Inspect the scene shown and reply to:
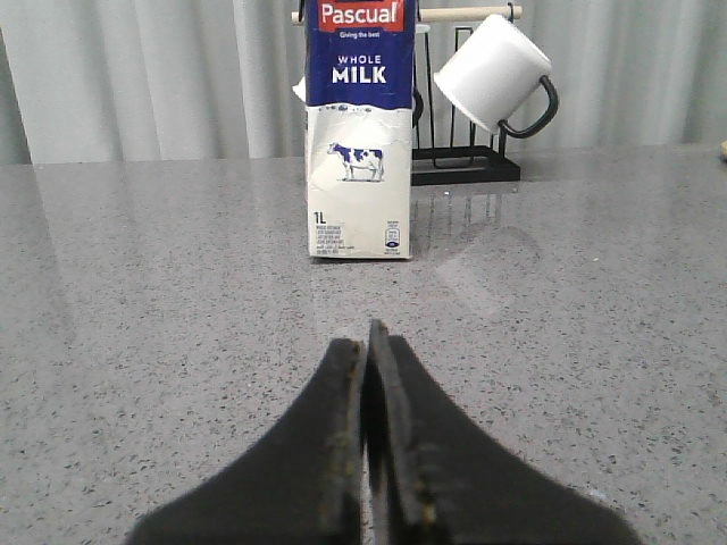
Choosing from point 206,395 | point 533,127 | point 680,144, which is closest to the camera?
point 206,395

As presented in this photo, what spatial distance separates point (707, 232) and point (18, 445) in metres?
0.48

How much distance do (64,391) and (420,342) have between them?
0.18 m

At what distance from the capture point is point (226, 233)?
0.48 meters

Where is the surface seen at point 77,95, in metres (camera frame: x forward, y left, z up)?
(0.745, 0.380, 0.201)

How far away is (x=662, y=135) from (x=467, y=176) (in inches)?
14.71

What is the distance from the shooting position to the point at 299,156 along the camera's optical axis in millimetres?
792

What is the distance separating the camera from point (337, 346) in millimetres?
115

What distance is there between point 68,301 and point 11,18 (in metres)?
0.53

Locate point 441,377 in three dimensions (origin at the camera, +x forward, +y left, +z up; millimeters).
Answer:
(276, -38, -64)

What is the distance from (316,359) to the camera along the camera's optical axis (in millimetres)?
294

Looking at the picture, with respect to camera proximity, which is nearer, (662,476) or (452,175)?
(662,476)

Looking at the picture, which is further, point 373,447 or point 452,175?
point 452,175

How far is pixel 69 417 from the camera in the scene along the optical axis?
256mm

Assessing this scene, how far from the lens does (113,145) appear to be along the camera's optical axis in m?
0.78

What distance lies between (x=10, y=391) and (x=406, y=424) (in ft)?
0.88

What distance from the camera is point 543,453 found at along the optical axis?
0.23 metres

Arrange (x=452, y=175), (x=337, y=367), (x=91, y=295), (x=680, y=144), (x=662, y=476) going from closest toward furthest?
1. (x=337, y=367)
2. (x=662, y=476)
3. (x=91, y=295)
4. (x=452, y=175)
5. (x=680, y=144)

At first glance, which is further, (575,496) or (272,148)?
(272,148)

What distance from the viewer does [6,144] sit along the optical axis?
2.519 feet

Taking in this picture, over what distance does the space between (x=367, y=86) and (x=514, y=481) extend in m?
0.33

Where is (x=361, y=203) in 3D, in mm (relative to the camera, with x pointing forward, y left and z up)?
(394, 2, 31)

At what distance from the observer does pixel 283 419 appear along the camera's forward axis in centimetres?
8.4
